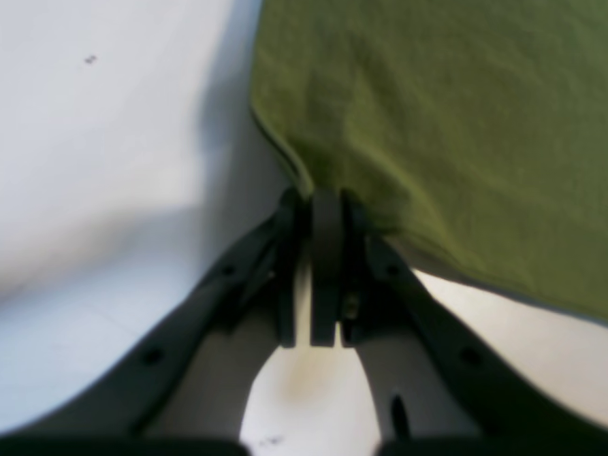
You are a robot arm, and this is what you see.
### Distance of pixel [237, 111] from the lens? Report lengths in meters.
0.121m

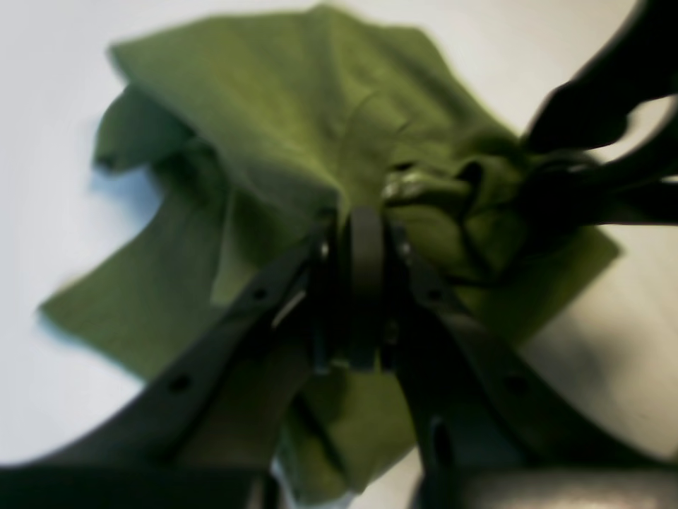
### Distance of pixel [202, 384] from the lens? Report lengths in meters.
0.062m

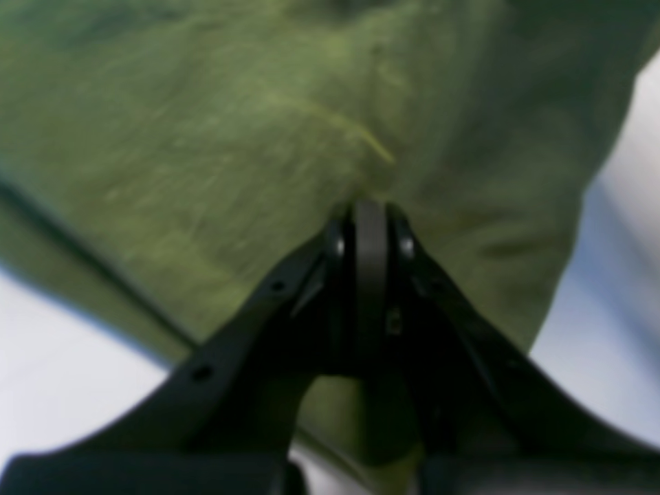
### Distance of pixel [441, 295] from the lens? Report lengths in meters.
0.081m

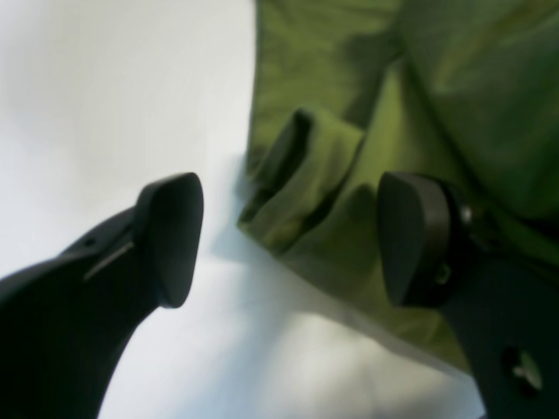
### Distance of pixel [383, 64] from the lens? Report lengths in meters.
0.152m

